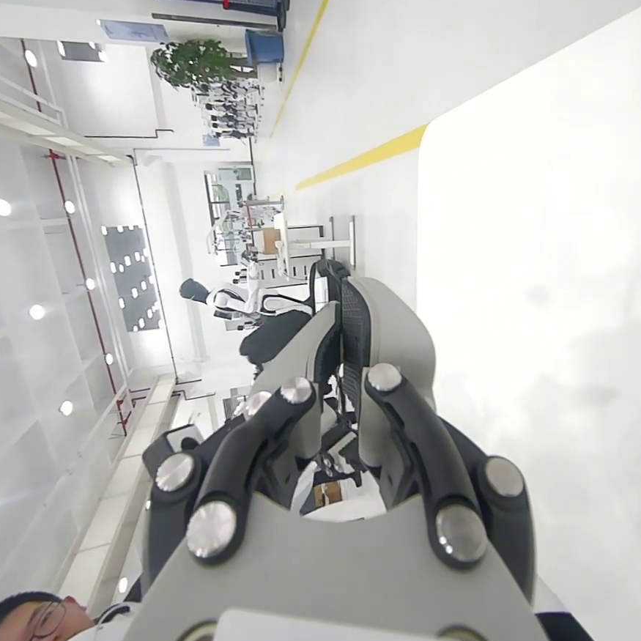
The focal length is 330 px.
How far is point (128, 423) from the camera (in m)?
6.129
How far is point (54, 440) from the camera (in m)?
4.662
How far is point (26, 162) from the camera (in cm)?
509.5
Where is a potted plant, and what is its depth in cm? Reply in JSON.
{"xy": [198, 61], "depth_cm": 455.9}
